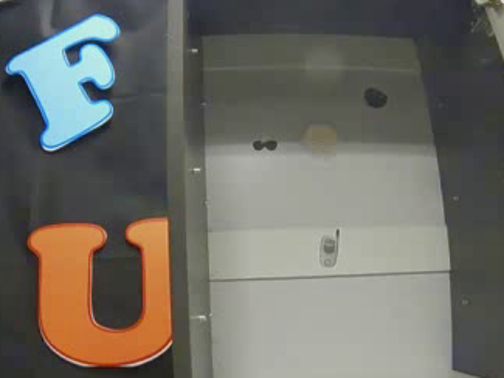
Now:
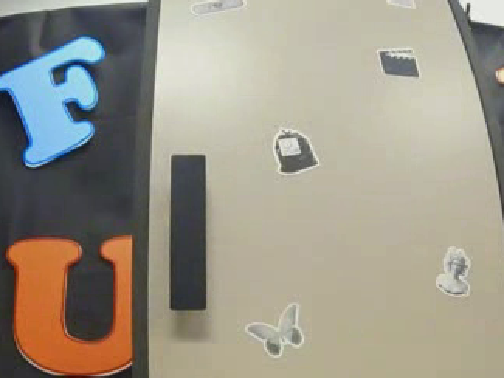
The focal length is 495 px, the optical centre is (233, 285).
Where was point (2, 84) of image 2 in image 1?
[14, 67]
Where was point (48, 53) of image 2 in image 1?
[60, 33]
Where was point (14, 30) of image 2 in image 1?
[23, 11]
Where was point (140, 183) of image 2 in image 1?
[166, 163]
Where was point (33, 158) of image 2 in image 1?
[50, 142]
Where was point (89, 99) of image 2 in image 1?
[106, 78]
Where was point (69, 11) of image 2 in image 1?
out of view
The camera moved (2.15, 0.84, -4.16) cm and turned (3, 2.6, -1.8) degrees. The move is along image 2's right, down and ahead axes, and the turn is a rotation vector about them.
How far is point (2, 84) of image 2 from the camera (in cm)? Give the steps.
Match in image 1: (14, 67)
Lens distortion: too large to triangulate
Estimated depth ≈ 93.7 cm
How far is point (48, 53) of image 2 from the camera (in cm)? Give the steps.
Match in image 1: (60, 33)
Lens distortion: too large to triangulate
Estimated depth ≈ 95.0 cm
